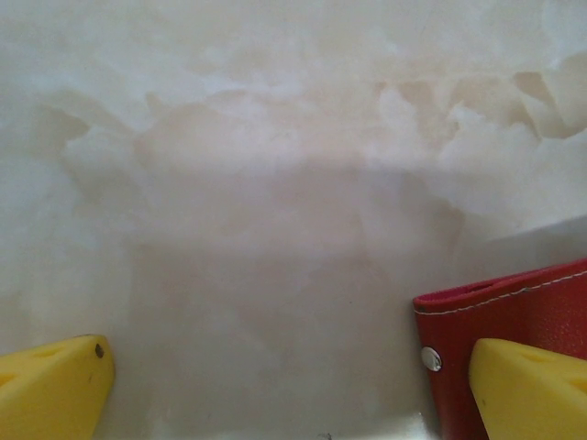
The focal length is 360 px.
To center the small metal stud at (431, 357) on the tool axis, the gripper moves 3.9 cm to the right and 0.4 cm down.
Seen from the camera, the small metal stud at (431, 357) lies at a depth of 9.8 cm.
